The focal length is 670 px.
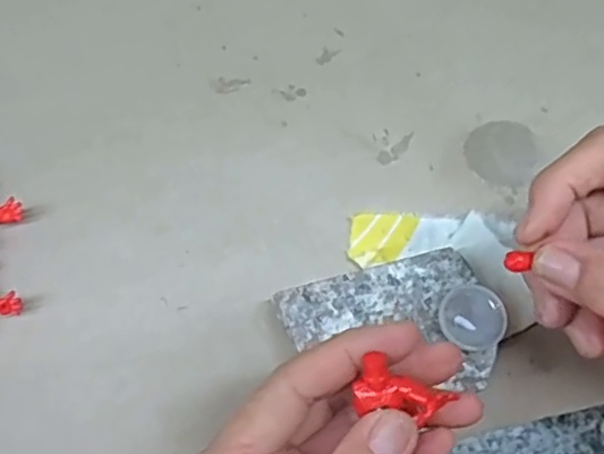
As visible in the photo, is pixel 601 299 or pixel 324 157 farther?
pixel 324 157

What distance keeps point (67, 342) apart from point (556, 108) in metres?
0.254

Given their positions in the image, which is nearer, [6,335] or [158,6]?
[6,335]

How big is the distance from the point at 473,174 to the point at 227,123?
4.70 inches

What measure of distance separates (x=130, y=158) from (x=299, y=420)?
16.0 cm

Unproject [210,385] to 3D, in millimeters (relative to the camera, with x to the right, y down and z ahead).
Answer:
(-39, 68, 287)

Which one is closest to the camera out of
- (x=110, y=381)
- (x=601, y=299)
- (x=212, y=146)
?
(x=601, y=299)

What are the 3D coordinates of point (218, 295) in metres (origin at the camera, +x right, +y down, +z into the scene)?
(-0.037, 0.030, 0.296)

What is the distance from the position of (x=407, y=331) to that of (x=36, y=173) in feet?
0.639

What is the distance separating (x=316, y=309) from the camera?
0.925 feet

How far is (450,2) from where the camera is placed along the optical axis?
0.346 meters

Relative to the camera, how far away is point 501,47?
339 mm

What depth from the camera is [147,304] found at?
0.293 meters

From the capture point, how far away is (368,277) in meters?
0.286

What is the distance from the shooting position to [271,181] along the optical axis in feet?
1.027

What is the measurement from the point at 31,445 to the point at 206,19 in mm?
215

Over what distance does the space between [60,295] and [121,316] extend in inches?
1.23

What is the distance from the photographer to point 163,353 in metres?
0.288

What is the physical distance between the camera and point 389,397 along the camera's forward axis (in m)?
0.216

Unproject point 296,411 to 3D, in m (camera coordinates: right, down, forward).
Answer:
(-0.002, 0.058, 0.211)

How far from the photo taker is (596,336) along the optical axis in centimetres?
24.2

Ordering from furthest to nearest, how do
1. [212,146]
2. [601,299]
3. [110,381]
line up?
[212,146]
[110,381]
[601,299]
